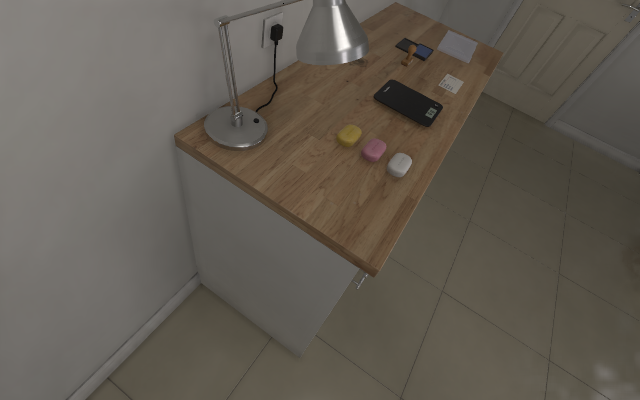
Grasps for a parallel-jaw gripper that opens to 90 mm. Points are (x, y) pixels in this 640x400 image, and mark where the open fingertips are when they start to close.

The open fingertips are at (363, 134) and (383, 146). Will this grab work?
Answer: No

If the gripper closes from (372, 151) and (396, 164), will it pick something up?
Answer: No

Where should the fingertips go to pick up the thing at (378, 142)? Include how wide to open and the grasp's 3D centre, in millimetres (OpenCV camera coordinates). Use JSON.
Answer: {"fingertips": [[362, 146], [383, 159]], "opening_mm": 74, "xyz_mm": [153, -136, 962]}

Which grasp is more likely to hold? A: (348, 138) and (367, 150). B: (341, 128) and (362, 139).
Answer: B

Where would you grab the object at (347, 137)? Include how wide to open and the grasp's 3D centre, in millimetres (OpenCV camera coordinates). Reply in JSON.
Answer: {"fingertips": [[337, 132], [358, 144]], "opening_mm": 75, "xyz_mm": [83, -182, 979]}

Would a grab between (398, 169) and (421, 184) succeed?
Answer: No

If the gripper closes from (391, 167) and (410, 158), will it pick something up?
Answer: No

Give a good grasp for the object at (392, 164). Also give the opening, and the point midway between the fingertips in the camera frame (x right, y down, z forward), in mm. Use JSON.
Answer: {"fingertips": [[386, 160], [410, 173]], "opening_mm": 75, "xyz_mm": [225, -94, 948]}

